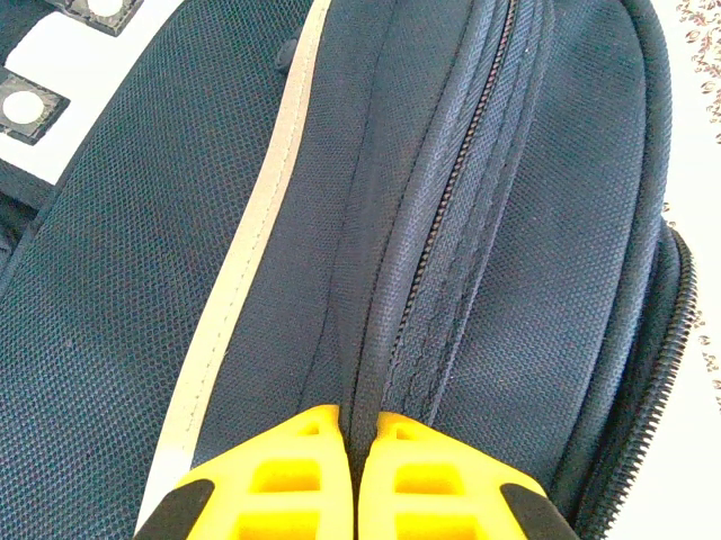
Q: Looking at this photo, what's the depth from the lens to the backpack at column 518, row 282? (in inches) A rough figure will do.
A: 4 inches
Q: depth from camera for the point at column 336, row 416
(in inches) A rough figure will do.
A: 3 inches
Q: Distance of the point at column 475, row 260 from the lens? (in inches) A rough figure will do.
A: 3 inches
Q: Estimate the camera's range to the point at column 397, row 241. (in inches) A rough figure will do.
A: 3 inches
